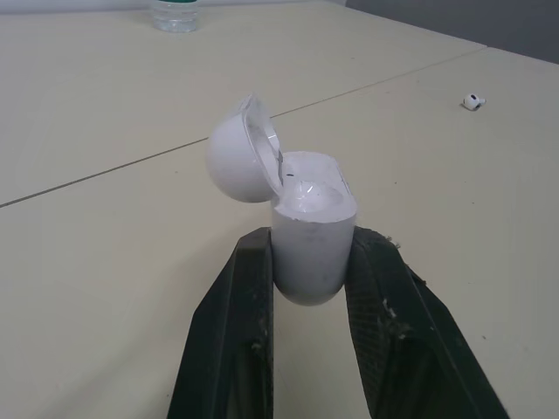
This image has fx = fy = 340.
the white earbud case seen at (x=309, y=235) depth estimate: 7.7 cm
camera range to pixel (x=88, y=406): 11.0 cm
distance from camera to pixel (x=409, y=89): 38.6 cm
sensor-to-pixel (x=427, y=97) distance: 37.4 cm
distance pixel (x=293, y=299) to pixel (x=409, y=89): 36.8 cm
which farther pixel (x=112, y=387) vs pixel (x=301, y=182): pixel (x=112, y=387)
